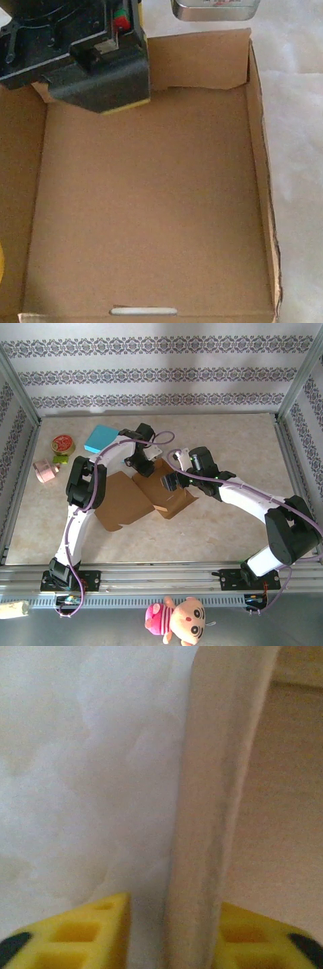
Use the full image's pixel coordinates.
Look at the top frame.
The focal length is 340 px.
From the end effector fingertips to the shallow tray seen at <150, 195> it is 0.13 m.
